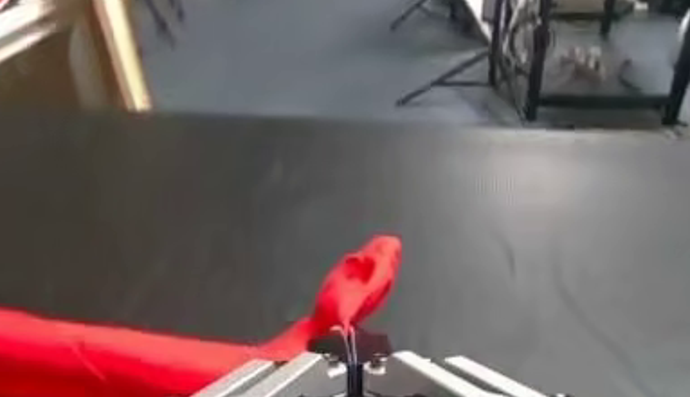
Is the surface at <494, 78> more remote from the camera than the surface at <56, 284>?
Answer:
yes
I want to know how far the surface at <671, 127> is from the camera. A rough figure will do. Spell it out.
Answer:
two hundred eighteen centimetres
Please tell me the depth of the surface at <449, 107> as seen from the camera. A rough figure will do. Spell it out.
Answer:
two hundred forty-four centimetres
Where along the depth axis is the surface at <299, 55>, counting from the camera? A rough figure will do. Spell it out.
Answer:
three hundred ten centimetres
